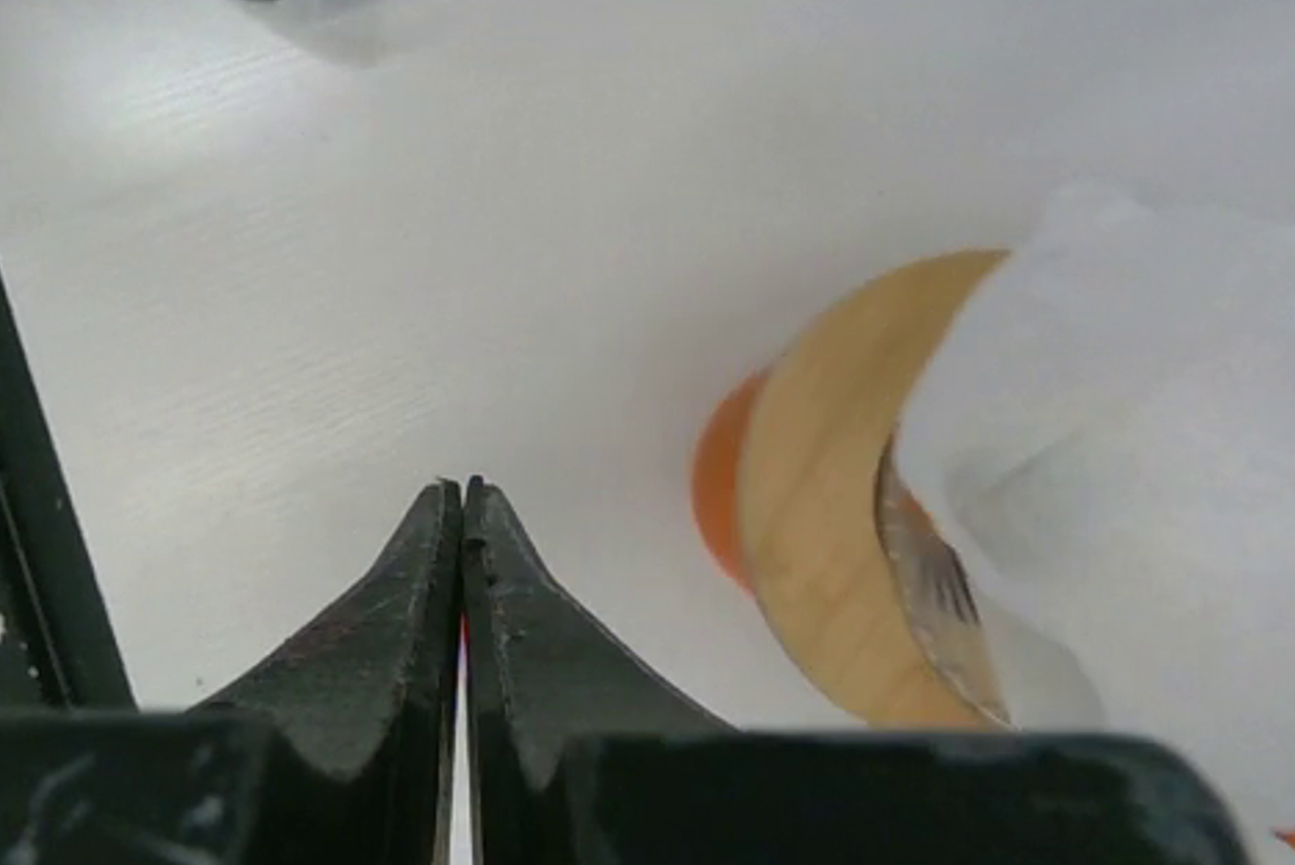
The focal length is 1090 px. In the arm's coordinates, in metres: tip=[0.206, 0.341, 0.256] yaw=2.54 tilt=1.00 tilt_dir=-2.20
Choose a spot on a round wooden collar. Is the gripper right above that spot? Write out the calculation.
Round wooden collar: at (832, 399)
Spot straight below the gripper: (445, 504)
Error right in the picture ≈ 0.088 m
Error up in the picture ≈ 0.025 m
Picture right, in the arm's axes = (cos(yaw), sin(yaw)) = (cos(2.54), sin(2.54)) = (-0.824, 0.566)
Picture up, in the arm's axes = (-sin(yaw), cos(yaw)) = (-0.566, -0.824)
Move = error right · picture right + error up · picture up = 0.088 · (-0.824, 0.566) + 0.025 · (-0.566, -0.824) = (-0.087, 0.029) m
Target = tip + move = (0.206, 0.341) + (-0.087, 0.029) = (0.119, 0.370) m
Distance to move = √((-0.087)² + 0.029²) = 0.092 m
Lined up (within 0.02 m)? 0.092 ≥ 0.02, so no
